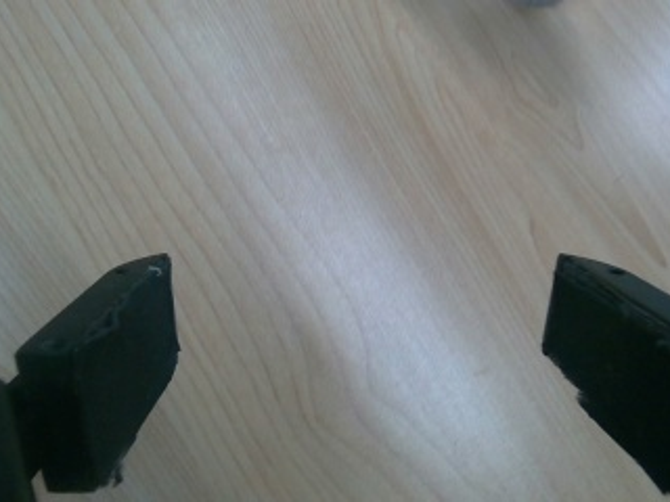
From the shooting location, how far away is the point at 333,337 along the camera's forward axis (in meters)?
0.194

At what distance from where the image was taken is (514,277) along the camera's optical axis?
0.216 m

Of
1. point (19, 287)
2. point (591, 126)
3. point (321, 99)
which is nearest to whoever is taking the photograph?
point (19, 287)

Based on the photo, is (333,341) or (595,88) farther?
(595,88)

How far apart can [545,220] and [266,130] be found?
140mm

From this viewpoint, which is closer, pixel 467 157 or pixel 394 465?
pixel 394 465

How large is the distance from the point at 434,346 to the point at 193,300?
0.345ft

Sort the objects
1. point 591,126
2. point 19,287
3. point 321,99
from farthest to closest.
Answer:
point 591,126 > point 321,99 > point 19,287

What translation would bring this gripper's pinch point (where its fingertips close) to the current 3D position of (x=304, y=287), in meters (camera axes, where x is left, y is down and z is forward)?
(0.018, 0.009, 0.083)

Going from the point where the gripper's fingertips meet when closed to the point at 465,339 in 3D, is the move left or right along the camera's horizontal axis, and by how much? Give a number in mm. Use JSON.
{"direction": "right", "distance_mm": 53}

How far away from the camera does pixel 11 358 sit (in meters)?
0.168

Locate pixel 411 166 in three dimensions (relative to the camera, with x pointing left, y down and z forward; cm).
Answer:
(-3.6, -4.0, 21.6)

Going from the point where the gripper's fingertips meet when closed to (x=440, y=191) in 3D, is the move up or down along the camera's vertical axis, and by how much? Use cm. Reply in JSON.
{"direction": "up", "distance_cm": 3.5}

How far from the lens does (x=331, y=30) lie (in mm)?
222

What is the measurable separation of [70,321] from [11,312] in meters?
0.135

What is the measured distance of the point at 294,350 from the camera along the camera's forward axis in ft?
0.622

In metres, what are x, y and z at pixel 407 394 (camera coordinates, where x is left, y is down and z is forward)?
(-0.031, 0.061, 0.195)

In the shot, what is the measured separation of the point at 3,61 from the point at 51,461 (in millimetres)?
195

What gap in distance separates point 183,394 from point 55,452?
120 mm

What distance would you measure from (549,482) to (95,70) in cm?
26.9

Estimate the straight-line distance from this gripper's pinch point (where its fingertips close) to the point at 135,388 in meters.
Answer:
0.056

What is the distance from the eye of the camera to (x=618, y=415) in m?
0.077

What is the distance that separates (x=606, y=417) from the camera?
0.079 meters

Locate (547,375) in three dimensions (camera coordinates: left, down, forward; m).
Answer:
(-0.096, 0.057, 0.209)

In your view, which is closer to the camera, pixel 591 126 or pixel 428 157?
pixel 428 157

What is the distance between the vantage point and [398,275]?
0.205 metres

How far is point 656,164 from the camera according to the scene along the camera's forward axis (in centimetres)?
24.5
